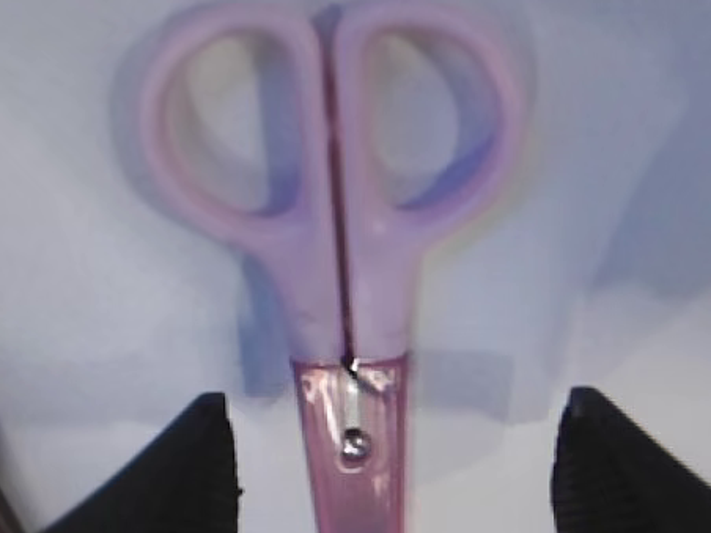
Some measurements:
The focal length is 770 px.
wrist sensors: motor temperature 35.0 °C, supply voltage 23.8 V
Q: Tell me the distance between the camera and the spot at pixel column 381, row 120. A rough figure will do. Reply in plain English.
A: That's 4 in.
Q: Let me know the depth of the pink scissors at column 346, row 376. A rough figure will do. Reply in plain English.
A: Roughly 5 in from the viewpoint.
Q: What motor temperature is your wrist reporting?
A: My wrist motor temperature is 35.0 °C.
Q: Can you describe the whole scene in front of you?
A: A pair of closed scissors with pinkish-purple handles lies on a pale surface, with the handles toward the top of the view and the blade end running out of the bottom. Two dark gripper fingers show at the lower left and lower right, on either side of the scissors. Soft bluish shadows fall across the surface, and the picture is rather blurry.
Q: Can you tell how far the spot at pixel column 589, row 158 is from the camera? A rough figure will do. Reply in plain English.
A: The depth is 4 in.
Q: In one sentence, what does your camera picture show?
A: It shows a pair of pinkish-purple scissors on a light surface, with the dark fingers of my gripper on either side of its lower part.
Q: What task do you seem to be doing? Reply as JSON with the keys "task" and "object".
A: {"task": "possibly reaching to grasp the object", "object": "scissors"}
